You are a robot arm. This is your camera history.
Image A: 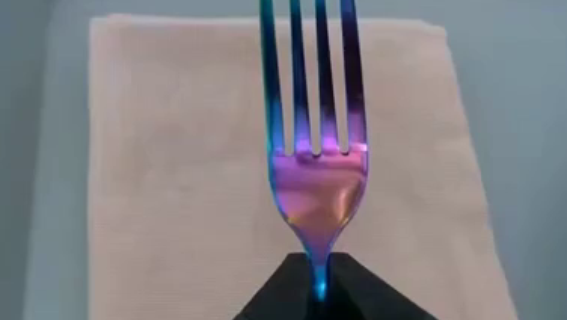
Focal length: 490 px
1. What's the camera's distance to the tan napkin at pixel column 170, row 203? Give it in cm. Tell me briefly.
Close to 14.6 centimeters.
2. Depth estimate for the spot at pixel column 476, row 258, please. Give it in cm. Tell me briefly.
That's 14.8 centimeters.
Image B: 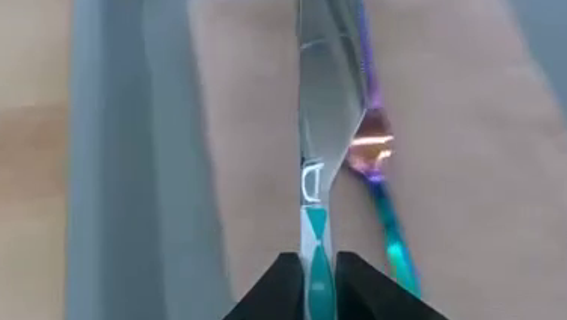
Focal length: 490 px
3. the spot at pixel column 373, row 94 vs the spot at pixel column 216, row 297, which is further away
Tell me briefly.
The spot at pixel column 373, row 94, by depth.
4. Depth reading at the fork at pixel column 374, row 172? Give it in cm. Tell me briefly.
Looks like 15.7 centimeters.
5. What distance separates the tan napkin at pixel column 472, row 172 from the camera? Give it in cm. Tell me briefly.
About 16.5 centimeters.
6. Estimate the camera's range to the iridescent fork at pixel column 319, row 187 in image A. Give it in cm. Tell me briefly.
Close to 10.5 centimeters.
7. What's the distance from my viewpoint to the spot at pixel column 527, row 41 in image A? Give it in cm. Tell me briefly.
That's 19.6 centimeters.
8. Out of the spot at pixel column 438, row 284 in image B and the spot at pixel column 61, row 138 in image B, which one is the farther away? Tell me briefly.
The spot at pixel column 61, row 138 in image B sits farther back.
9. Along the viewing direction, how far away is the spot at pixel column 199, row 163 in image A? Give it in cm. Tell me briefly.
About 15.3 centimeters from the camera.
